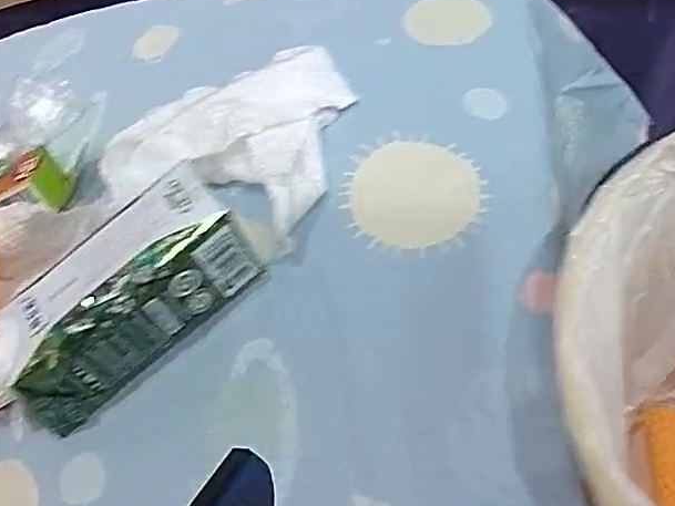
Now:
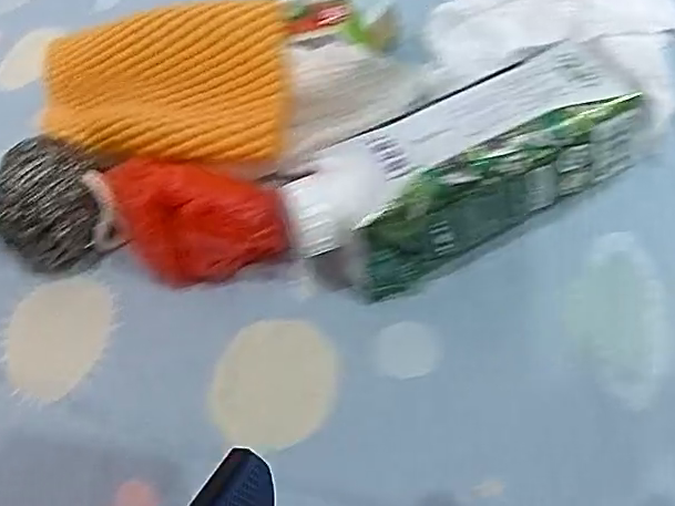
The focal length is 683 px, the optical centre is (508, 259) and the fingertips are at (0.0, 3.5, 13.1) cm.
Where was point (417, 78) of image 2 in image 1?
[90, 218]
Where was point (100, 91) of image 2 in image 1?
out of view
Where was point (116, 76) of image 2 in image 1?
out of view
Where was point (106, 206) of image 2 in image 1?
out of view
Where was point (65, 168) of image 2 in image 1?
out of view
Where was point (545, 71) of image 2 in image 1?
[155, 202]
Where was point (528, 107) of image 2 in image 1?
[132, 246]
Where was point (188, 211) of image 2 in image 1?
out of view
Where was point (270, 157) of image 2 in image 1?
out of view
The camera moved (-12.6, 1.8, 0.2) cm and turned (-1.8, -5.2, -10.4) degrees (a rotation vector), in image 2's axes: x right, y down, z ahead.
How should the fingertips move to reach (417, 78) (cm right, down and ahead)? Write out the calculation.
Same point in image 1: (90, 218)
Lens distortion: too large to triangulate
Depth by eye ≈ 29.7 cm
Right of the camera ≈ -4.1 cm
Down from the camera ≈ -8.1 cm
From the fingertips = (right, down, depth) − fingertips = (-4.1, -8.1, 29.7) − (0.0, 3.5, 13.1) = (-4.1, -11.6, 16.6) cm
Between the fingers? no
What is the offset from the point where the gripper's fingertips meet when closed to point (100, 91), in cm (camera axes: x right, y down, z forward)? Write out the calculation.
Same point in image 1: out of view, so can't triangulate
Depth by eye ≈ 26.8 cm
Right of the camera ≈ -18.9 cm
Down from the camera ≈ -7.8 cm
From the fingertips = (right, down, depth) − fingertips = (-18.9, -7.8, 26.8) − (0.0, 3.5, 13.1) = (-18.9, -11.3, 13.7) cm
Between the fingers? no
